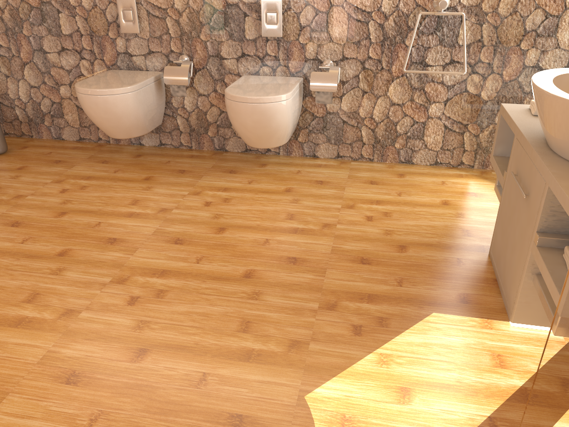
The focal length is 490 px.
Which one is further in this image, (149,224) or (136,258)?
(149,224)

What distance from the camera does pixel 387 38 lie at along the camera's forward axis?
2.72m

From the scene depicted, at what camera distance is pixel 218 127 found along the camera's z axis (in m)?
3.16

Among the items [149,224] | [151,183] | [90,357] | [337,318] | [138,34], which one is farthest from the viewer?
[138,34]

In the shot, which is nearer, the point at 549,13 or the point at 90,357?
the point at 90,357

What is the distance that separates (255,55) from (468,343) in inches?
79.7

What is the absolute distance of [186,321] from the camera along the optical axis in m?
1.74

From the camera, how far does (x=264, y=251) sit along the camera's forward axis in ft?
7.06

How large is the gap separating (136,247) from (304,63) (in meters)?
1.45

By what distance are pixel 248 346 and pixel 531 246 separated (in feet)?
3.16

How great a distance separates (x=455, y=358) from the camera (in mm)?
1572

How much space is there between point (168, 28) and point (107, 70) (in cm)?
51

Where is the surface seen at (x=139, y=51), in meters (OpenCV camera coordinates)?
(-0.89, -1.00, 3.04)

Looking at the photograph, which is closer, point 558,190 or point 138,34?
point 558,190

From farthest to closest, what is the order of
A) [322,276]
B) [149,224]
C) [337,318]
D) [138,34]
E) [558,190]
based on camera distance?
[138,34], [149,224], [322,276], [337,318], [558,190]

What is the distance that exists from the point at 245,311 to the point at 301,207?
0.87m

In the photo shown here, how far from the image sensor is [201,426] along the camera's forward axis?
135 cm

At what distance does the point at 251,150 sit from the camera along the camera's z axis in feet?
10.5

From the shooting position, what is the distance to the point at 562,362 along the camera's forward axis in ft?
1.92

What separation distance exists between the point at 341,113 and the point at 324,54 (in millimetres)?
357

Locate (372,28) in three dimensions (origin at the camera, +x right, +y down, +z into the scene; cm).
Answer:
(48, -102, 271)

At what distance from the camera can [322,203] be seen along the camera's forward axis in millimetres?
2564

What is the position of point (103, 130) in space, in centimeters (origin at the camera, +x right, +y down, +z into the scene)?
(-107, -49, 291)
